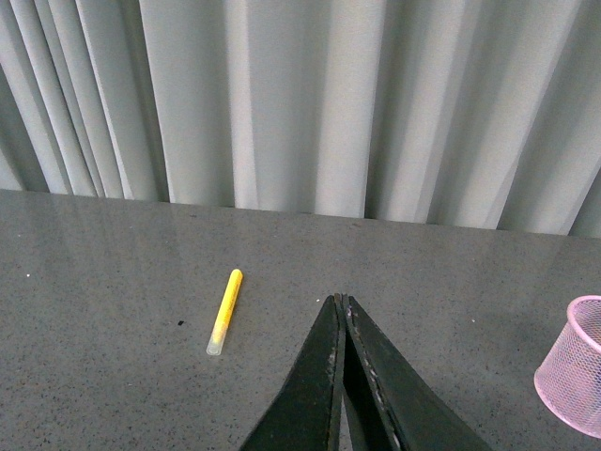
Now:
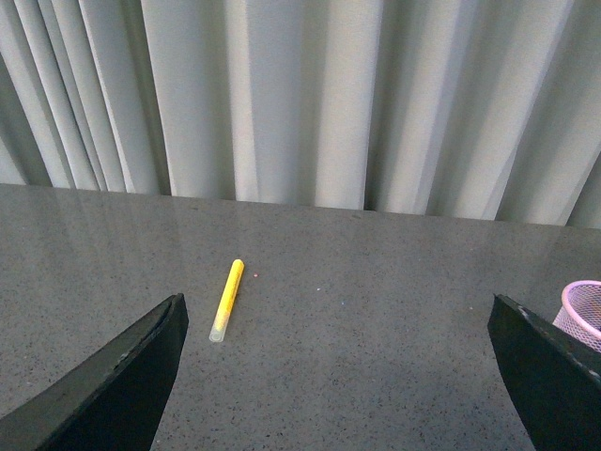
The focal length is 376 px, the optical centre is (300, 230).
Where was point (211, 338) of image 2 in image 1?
[209, 351]
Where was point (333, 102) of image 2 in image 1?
[334, 110]
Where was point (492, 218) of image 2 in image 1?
[494, 227]
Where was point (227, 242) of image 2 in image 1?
[226, 251]
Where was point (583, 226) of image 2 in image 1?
[586, 236]
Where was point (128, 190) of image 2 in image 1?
[126, 196]
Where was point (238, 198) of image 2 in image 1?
[238, 206]
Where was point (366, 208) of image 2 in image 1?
[367, 216]
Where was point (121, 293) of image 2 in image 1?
[117, 304]
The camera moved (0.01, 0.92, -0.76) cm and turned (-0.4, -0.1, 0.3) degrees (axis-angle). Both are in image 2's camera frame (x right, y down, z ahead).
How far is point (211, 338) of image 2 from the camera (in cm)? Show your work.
Match in image 1: (209, 351)
Lens distortion: small
Without the rotation = (209, 351) rotated by (0.4, 0.1, -0.3) degrees = (211, 349)
Disparity in y = 349 − 338 = 11 px
Pixels from centre = 349 − 230 = 119 px
Depth = (focal length × move down − pixels from centre × move ahead) ÷ disparity = (376 × 0.92 − 119 × (-0.76)) ÷ 11 = (345.92 − (-90.44)) ÷ 11 = 436.36 ÷ 11 = 39.7 cm
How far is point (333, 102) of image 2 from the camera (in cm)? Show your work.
Match in image 1: (334, 110)
Lens distortion: small
Without the rotation = (334, 110) rotated by (0.4, 0.1, -0.3) degrees = (334, 107)
Disparity in y = 107 − 102 = 5 px, too small to triangulate
Estimated depth ≈ 58.1 cm
